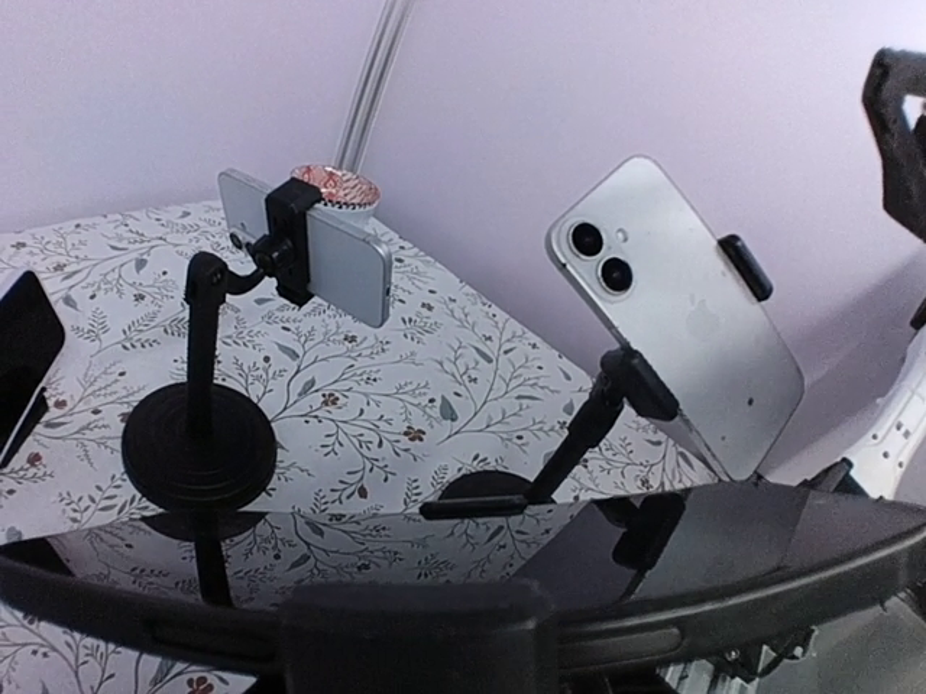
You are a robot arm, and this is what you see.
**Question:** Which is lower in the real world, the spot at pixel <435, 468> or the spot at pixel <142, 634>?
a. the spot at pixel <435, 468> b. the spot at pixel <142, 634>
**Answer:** a.

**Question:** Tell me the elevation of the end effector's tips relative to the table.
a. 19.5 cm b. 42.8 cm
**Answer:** a.

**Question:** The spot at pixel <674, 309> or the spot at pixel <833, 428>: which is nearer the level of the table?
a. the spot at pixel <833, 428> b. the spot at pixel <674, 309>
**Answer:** a.

